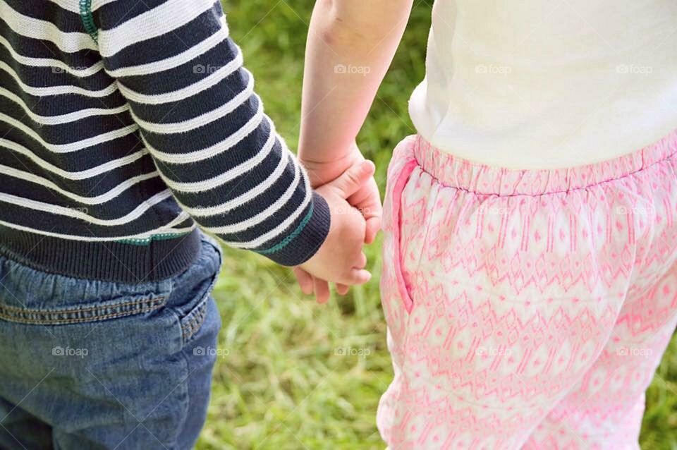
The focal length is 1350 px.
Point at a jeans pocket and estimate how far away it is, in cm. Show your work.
Pixel: (196, 290)
Opposite edges: (182, 343), (211, 239)
Apparent span = sqrt((211 - 182)^2 + (343 - 239)^2) = 108 px
Physical span ≈ 9.3 cm
Distance from the camera = focal length * physical span / apparent span = 1350 * 9.3 / 108 = 116.3 cm
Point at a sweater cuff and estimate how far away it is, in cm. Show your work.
Pixel: (302, 235)
Opposite edges: (278, 263), (328, 205)
Apparent span = sqrt((328 - 278)^2 + (263 - 205)^2) = 77 px
Physical span ≈ 6.2 cm
Distance from the camera = focal length * physical span / apparent span = 1350 * 6.2 / 77 = 108.7 cm
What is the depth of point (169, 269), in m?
1.13
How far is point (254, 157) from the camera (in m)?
1.03
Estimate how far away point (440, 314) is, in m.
1.08
